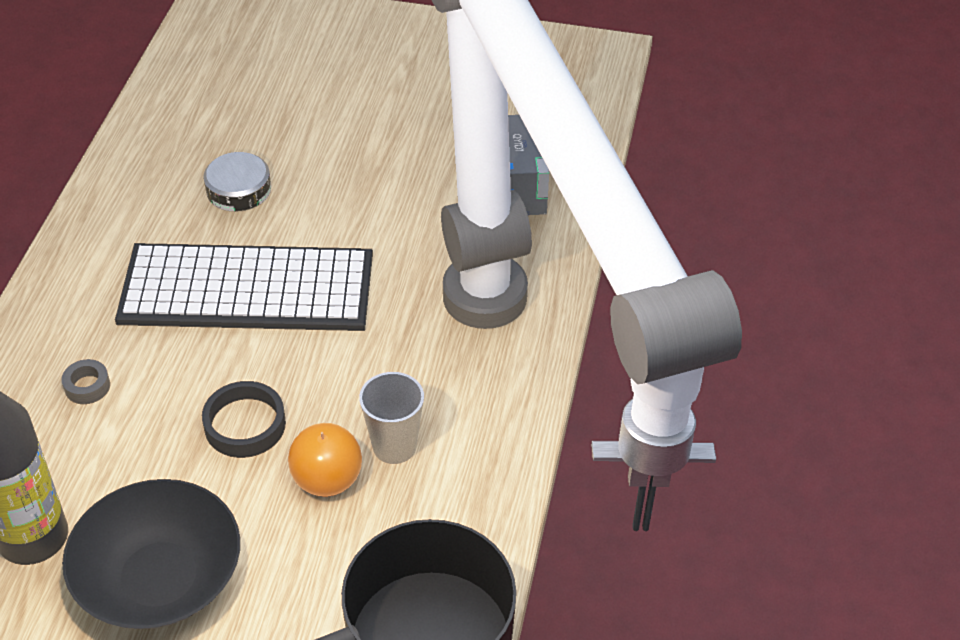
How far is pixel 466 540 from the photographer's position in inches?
59.14

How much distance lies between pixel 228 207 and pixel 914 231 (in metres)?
1.860

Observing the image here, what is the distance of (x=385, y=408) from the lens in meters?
1.661

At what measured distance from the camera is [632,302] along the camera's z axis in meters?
1.225

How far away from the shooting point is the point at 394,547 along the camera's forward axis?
1510mm

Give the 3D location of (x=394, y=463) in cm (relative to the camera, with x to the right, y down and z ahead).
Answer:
(-9.5, 16.0, 165.7)

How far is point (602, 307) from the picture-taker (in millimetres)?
3106

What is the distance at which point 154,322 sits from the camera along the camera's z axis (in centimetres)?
178.5

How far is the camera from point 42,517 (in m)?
1.526

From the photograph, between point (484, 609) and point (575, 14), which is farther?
point (575, 14)

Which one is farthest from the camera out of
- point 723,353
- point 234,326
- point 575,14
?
point 575,14

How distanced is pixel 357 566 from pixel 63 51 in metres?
2.539

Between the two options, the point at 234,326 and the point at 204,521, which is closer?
the point at 204,521

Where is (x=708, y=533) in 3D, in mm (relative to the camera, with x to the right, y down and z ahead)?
(421, 393, 2731)

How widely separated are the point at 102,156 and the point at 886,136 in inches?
82.24

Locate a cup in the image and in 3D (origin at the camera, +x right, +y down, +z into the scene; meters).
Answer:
[392,405], at (-0.098, 0.096, 1.661)

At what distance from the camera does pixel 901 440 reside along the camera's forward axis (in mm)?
2878

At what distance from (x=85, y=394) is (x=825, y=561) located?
4.950ft
